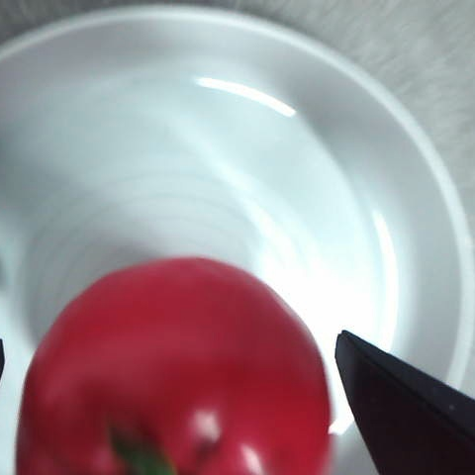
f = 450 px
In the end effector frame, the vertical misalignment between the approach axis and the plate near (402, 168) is 44 millimeters up.
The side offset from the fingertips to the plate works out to 67 millimeters to the right.
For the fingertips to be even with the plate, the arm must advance 26 millimeters.
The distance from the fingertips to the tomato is 33 millimeters.
